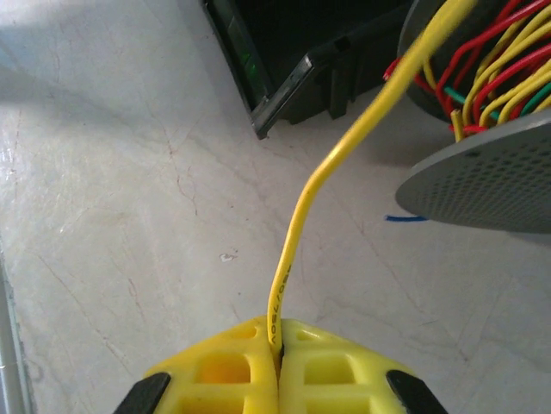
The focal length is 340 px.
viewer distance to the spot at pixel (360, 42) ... 16.1 cm.
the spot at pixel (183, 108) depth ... 25.5 cm.
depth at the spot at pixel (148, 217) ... 24.4 cm.
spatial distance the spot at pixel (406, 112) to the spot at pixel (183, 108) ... 16.1 cm.
